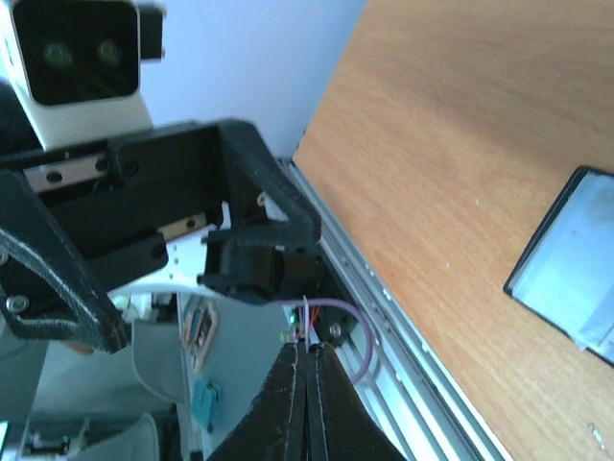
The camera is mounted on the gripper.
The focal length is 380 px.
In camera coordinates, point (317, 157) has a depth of 23 in.
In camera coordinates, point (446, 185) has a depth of 14 in.
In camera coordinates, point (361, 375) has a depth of 16 in.
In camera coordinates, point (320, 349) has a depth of 3 in.
